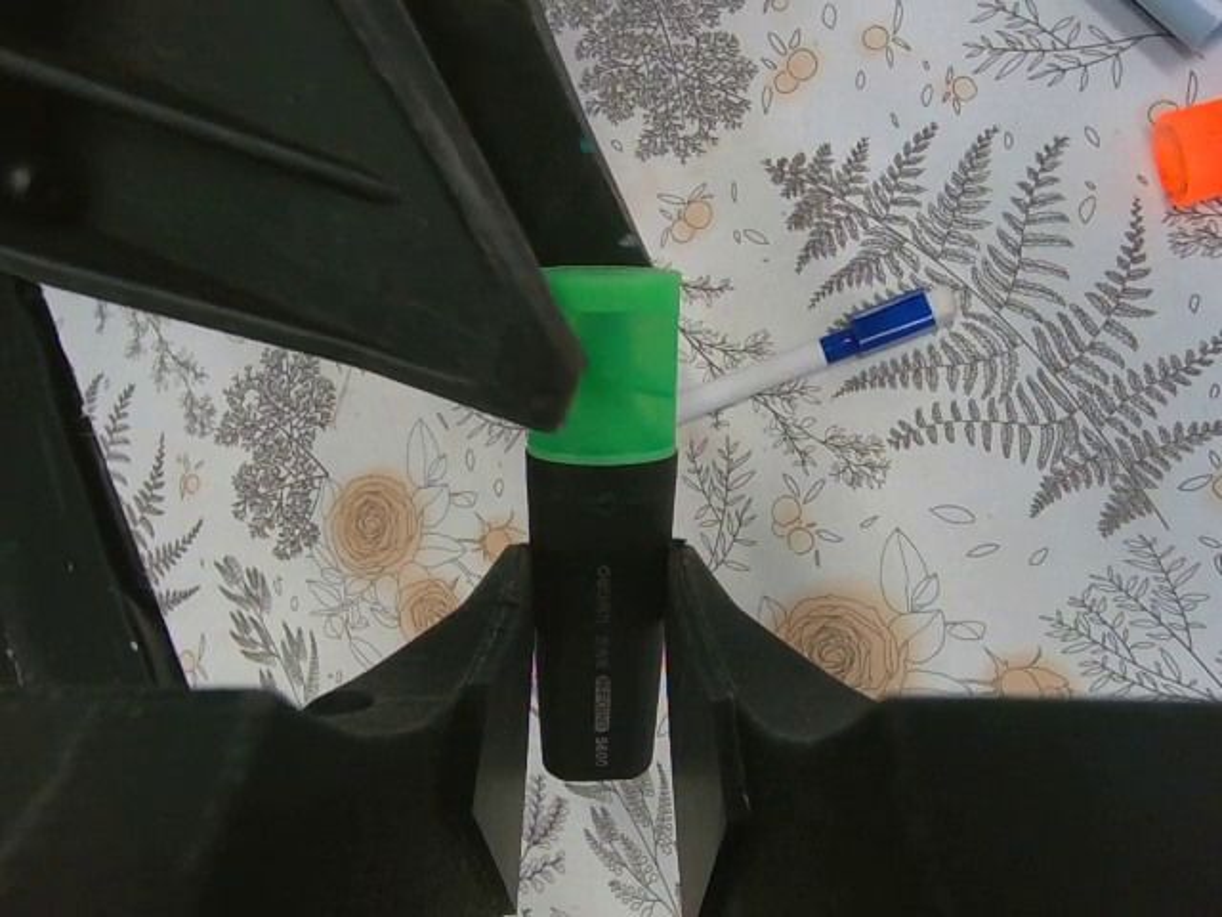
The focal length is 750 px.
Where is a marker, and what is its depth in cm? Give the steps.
Position in the image: (600, 476)
Opposite edges: (528, 523), (672, 525)
Apparent size = sqrt((672 - 528)**2 + (525 - 523)**2) = 144 px
Physical size ~ 2.6 cm
Depth = focal length * physical size / apparent size = 750 * 2.6 / 144 = 13.5 cm
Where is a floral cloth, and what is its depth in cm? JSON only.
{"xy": [978, 511], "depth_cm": 22.4}
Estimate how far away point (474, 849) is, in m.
0.071
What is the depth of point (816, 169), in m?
0.246
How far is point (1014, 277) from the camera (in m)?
0.226
